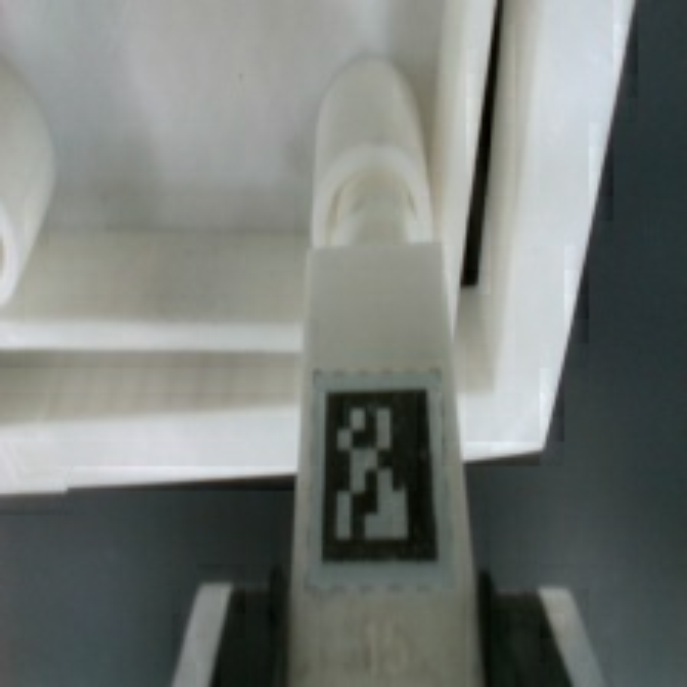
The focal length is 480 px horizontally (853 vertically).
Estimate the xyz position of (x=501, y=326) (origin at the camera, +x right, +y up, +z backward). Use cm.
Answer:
(4.6, 0.2, -14.6)

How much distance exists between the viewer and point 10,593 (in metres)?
0.259

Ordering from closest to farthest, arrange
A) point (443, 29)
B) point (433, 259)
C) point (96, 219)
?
point (433, 259) → point (443, 29) → point (96, 219)

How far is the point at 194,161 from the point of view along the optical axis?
0.502 feet

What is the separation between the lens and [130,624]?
272mm

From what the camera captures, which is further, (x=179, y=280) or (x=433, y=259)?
(x=179, y=280)

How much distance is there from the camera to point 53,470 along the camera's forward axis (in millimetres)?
174

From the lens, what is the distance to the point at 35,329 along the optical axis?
149 millimetres

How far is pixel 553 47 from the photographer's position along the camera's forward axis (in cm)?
11.2

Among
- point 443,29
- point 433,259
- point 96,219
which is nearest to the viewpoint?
point 433,259

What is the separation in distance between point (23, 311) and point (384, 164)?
11.8 cm

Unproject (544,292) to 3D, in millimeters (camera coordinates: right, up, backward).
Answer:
(57, 7, -141)

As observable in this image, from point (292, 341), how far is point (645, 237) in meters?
0.123

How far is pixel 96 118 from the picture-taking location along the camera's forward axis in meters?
0.147

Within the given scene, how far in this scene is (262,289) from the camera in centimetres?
15.3

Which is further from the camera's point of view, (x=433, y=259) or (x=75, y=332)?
(x=75, y=332)

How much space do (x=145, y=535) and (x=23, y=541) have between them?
6.2cm

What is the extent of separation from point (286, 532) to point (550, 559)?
13.5cm

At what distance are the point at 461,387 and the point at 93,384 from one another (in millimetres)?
125

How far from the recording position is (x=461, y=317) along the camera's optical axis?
6.35 inches

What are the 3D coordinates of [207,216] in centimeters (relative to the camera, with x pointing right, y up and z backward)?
(-4.7, 2.3, -16.1)

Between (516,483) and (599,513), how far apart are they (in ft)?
0.148
